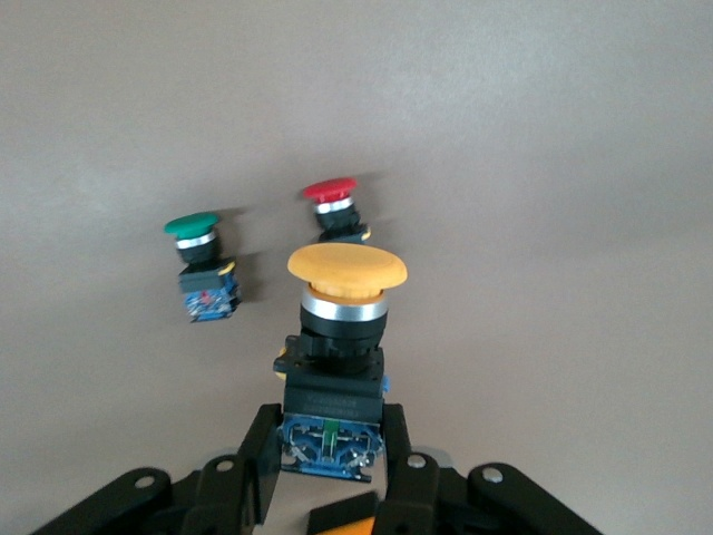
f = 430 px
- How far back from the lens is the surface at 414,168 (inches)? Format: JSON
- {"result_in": 12.5}
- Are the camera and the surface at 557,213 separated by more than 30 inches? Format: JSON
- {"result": false}
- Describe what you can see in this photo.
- Three mushroom-shaped push buttons with green, red and yellow tops are in view against a plain grey surface. The yellow one is closest to the camera, between the black fingers of a gripper. The green and red ones are further away.
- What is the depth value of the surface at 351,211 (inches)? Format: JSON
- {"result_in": 12.2}
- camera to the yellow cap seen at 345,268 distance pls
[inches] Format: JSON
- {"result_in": 5.3}
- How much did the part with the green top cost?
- The photo can't show what that part cost.
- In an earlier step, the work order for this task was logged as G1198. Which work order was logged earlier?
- The work order logged earlier was G1198.
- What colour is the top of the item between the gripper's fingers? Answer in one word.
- Yellow
